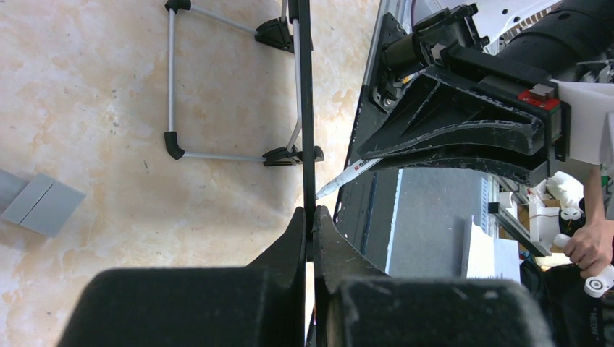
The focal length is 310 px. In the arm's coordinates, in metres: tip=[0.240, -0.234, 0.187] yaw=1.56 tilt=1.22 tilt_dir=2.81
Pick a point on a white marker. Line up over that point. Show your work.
White marker: at (361, 165)
Spot straight below the gripper: (186, 229)
Offset right in the picture ≈ 0.088 m
Offset up in the picture ≈ 0.048 m
Picture right, in the arm's axes = (cos(yaw), sin(yaw)) = (cos(1.56), sin(1.56)) = (0.011, 1.000)
Picture up, in the arm's axes = (-sin(yaw), cos(yaw)) = (-1.000, 0.011)
Move = offset right * picture right + offset up * picture up = 0.088 * (0.011, 1.000) + 0.048 * (-1.000, 0.011) = (-0.047, 0.089) m
Goal = tip + move = (0.240, -0.234) + (-0.047, 0.089) = (0.193, -0.145) m
Length of the move = sqrt((-0.047)^2 + 0.089^2) = 0.101 m
Lined up already (within 0.02 m)? 0.101 >= 0.02, so no
